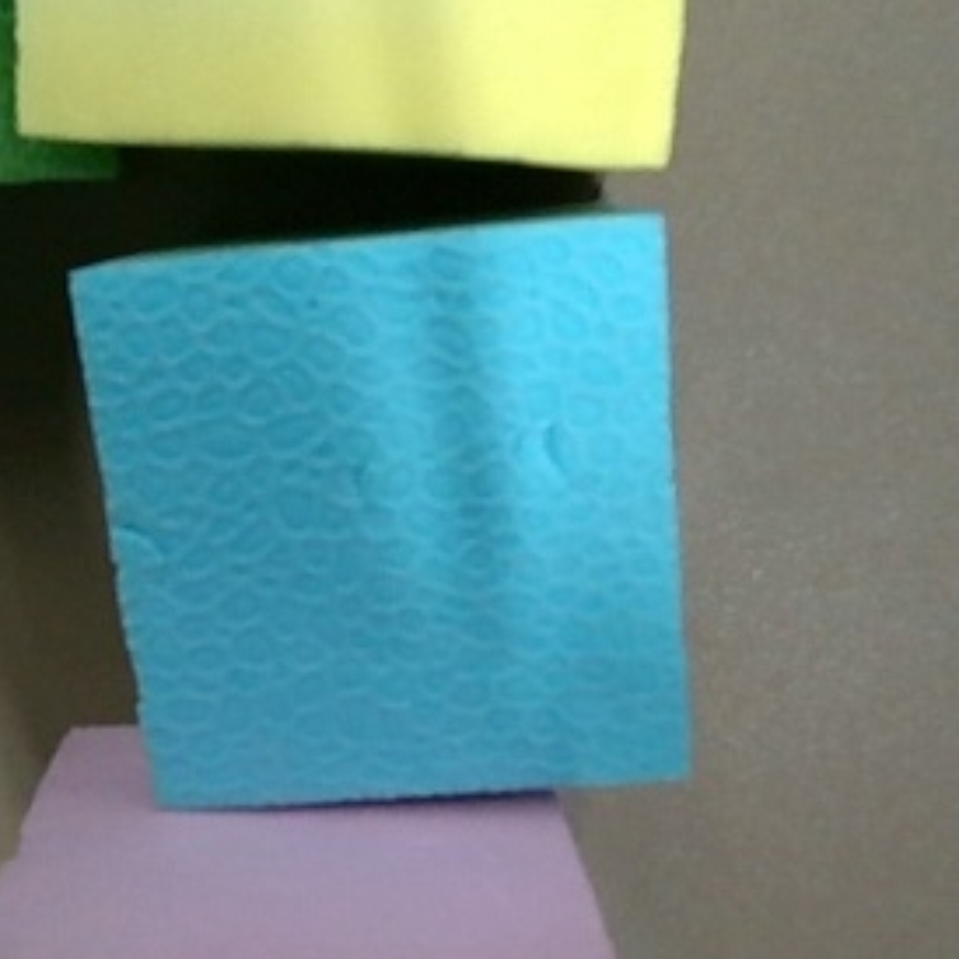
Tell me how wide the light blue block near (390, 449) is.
2in
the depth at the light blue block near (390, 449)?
5in
